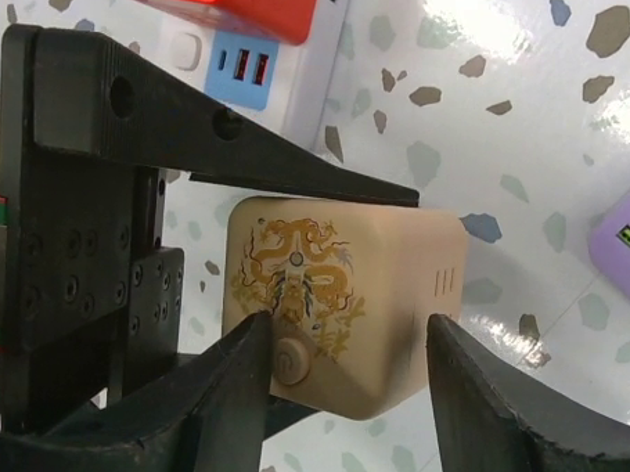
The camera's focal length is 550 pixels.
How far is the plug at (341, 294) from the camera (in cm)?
14.6
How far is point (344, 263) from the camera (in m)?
0.14
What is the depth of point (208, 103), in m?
0.13
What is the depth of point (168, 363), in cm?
18.3
